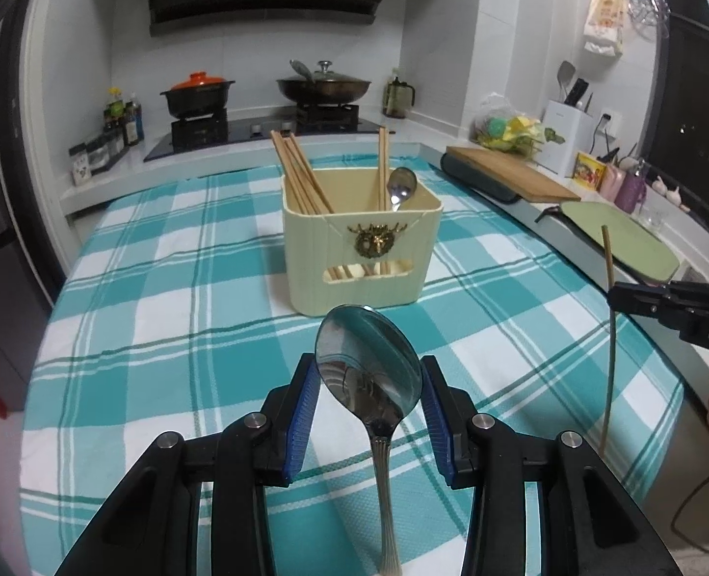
I want to know how far the steel spoon seen at (370, 359) is from the camera. I need it in cm. No need to be exact.
Answer:
11cm
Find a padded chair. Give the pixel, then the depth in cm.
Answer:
I can't see the padded chair here.
Any idea how far the surface at (417, 395) is from the teal plaid tablecloth seen at (173, 315)? I need it in cm. No need to be exact.
Answer:
31cm
Find a wok and give the pixel.
Answer:
(323, 87)
Let me know the depth of the red-lidded pot. I need it in cm. No need to be exact.
Answer:
66cm
